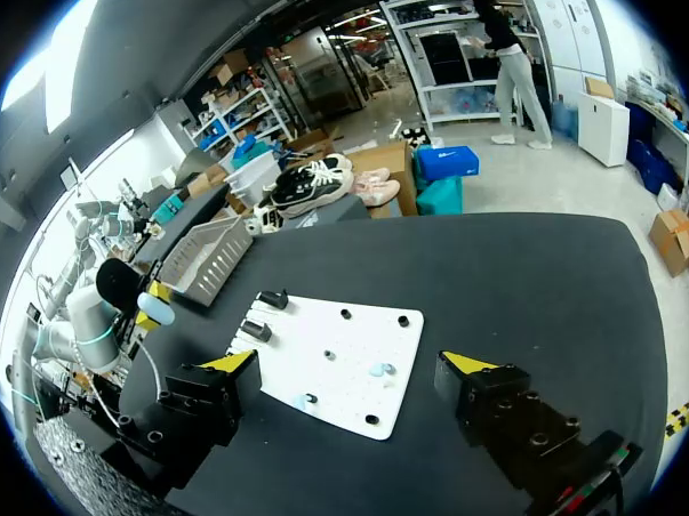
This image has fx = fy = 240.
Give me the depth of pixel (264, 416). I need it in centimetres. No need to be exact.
26cm
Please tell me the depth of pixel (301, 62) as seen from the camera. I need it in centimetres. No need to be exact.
322cm
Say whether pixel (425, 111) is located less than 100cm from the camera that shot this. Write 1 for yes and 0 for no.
0
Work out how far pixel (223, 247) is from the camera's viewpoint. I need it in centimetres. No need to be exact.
53cm
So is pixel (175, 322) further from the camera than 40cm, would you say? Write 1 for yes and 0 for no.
1
